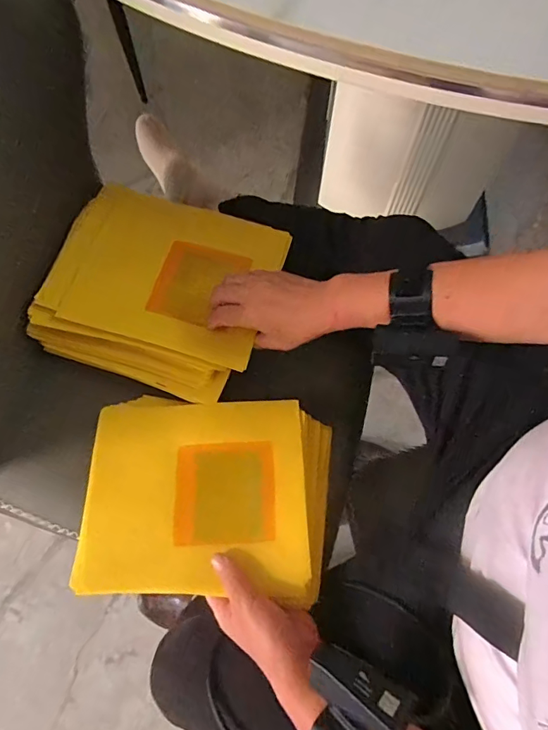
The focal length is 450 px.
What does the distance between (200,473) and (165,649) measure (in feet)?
0.580

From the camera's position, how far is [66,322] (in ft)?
1.668

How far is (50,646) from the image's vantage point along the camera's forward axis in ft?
2.791

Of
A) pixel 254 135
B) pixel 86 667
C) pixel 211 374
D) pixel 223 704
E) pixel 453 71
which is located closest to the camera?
pixel 453 71

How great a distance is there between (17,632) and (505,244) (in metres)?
1.561

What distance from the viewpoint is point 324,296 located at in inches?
17.27

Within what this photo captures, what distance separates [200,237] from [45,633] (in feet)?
2.629

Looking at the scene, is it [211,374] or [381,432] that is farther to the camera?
[381,432]

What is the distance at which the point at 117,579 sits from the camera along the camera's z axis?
421 mm

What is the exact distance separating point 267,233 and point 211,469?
294mm

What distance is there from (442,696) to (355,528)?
0.610 feet

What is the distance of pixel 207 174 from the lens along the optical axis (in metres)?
1.432

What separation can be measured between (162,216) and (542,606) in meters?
0.532

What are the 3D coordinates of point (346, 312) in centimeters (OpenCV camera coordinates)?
(6.8, -4.9, 42.2)

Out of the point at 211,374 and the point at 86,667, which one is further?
the point at 86,667

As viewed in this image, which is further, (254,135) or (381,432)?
(254,135)

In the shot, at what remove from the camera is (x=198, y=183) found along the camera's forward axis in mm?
736

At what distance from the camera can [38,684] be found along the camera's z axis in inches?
32.87

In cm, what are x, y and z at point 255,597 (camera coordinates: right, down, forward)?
(-1.7, 20.8, 40.5)

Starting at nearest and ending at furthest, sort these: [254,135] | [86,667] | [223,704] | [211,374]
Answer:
1. [223,704]
2. [211,374]
3. [86,667]
4. [254,135]

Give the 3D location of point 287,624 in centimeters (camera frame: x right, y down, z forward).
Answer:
(1.2, 22.5, 39.3)

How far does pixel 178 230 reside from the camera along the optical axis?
0.565 metres

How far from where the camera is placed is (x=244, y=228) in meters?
0.570
